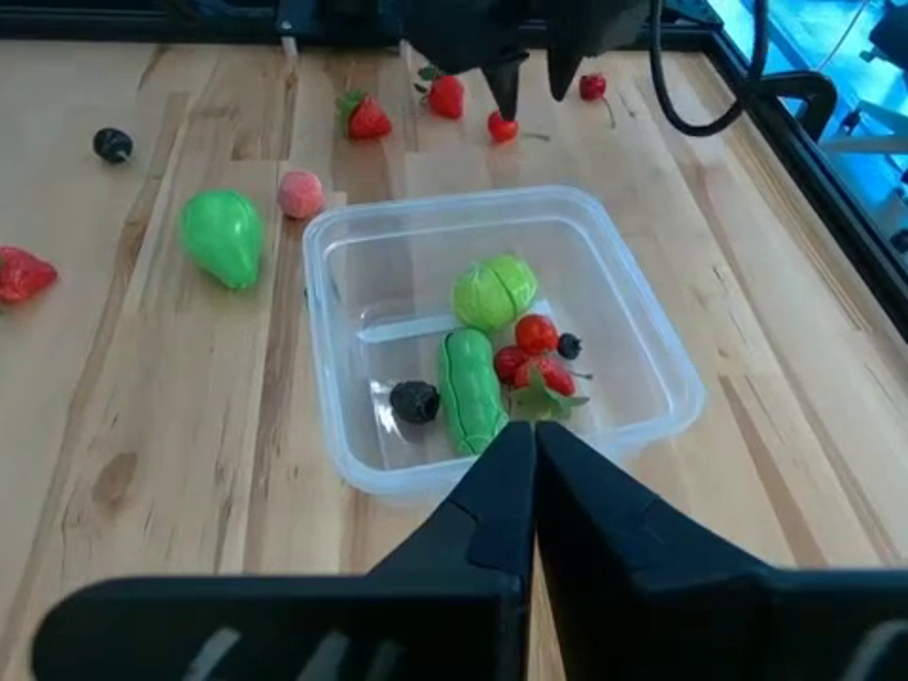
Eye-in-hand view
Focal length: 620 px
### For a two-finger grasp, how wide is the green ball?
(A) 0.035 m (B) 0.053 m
B

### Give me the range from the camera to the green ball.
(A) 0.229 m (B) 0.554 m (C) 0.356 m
C

